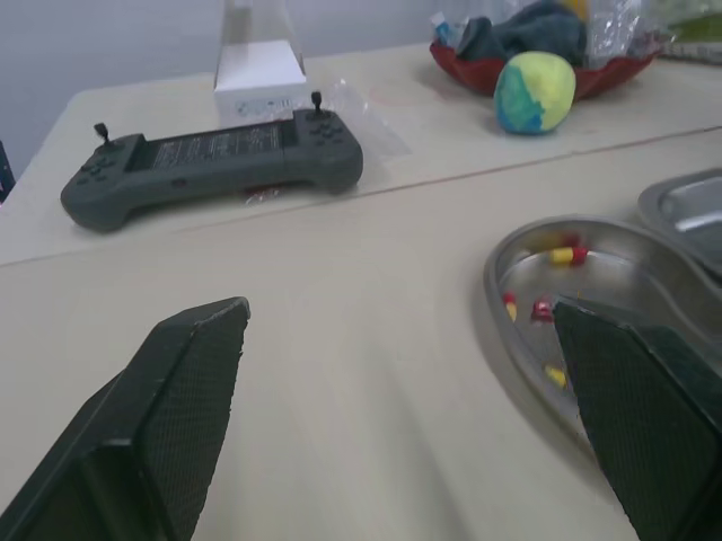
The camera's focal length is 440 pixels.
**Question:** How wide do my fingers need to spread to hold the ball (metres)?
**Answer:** Approximately 0.066m

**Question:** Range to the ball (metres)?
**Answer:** Approximately 0.367m

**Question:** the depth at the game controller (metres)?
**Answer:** Approximately 0.313m

